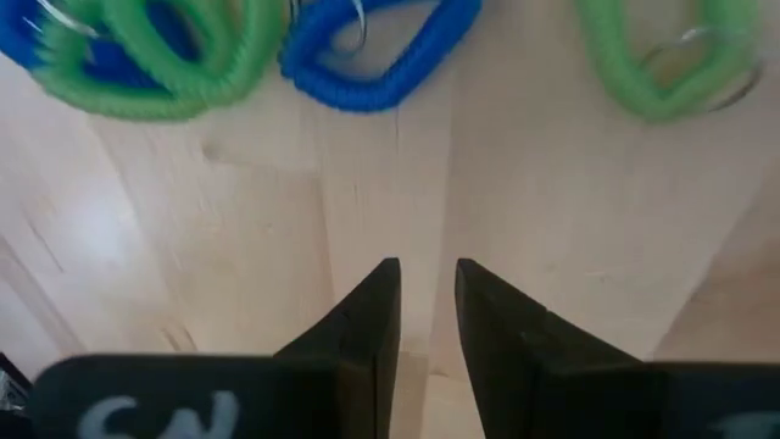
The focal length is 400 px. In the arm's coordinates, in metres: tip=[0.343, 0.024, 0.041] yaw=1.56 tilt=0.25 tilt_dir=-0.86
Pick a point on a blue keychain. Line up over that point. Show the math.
Blue keychain: at (345, 93)
Spot straight below the gripper: (442, 204)
Gap right in the picture ≈ -0.032 m
Gap up in the picture ≈ 0.043 m
Picture right, in the arm's axes = (cos(yaw), sin(yaw)) = (cos(1.56), sin(1.56)) = (0.011, 1.000)
Picture up, in the arm's axes = (-sin(yaw), cos(yaw)) = (-1.000, 0.011)
Move = gap right · picture right + gap up · picture up = -0.032 · (0.011, 1.000) + 0.043 · (-1.000, 0.011) = (-0.043, -0.032) m
Goal = tip + move = (0.343, 0.024) + (-0.043, -0.032) = (0.300, -0.008) m
Length of the move = √((-0.043)² + (-0.032)²) = 0.054 m
Lined up before moving (within 0.02 m)? 0.054 ≥ 0.02, so no
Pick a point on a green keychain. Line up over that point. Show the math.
Green keychain: at (659, 104)
Spot straight below the gripper: (442, 204)
Gap right in the picture ≈ 0.061 m
Gap up in the picture ≈ 0.043 m
Picture right, in the arm's axes = (cos(yaw), sin(yaw)) = (cos(1.56), sin(1.56)) = (0.011, 1.000)
Picture up, in the arm's axes = (-sin(yaw), cos(yaw)) = (-1.000, 0.011)
Move = gap right · picture right + gap up · picture up = 0.061 · (0.011, 1.000) + 0.043 · (-1.000, 0.011) = (-0.042, 0.061) m
Goal = tip + move = (0.343, 0.024) + (-0.042, 0.061) = (0.301, 0.085) m
Length of the move = √((-0.042)² + 0.061²) = 0.074 m
Lined up before moving (within 0.02 m)? 0.074 ≥ 0.02, so no
